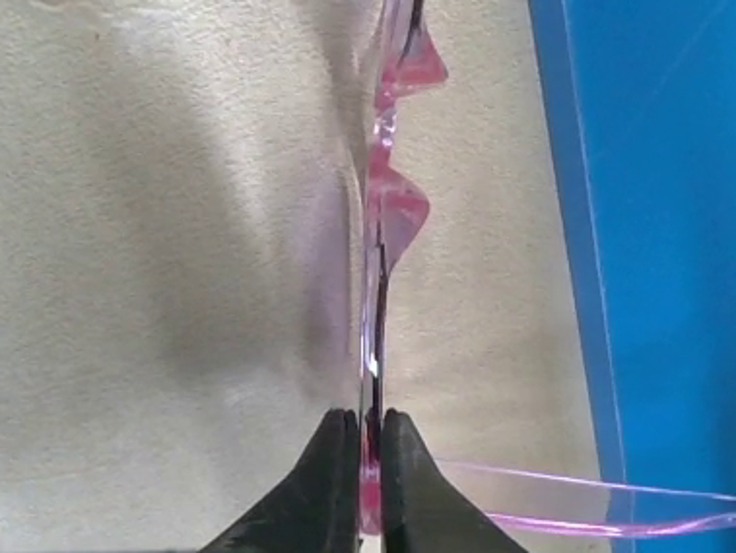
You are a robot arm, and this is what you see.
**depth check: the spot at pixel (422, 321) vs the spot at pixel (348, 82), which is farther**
That's the spot at pixel (422, 321).

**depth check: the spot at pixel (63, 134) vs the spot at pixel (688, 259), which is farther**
That's the spot at pixel (688, 259).

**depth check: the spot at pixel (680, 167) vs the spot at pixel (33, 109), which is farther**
That's the spot at pixel (680, 167).

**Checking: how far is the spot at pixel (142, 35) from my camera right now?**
Estimated at 13.4 centimetres.

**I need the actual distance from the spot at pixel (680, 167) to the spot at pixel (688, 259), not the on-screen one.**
About 2.5 centimetres apart.

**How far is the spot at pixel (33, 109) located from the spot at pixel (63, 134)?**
The distance is about 0.6 centimetres.

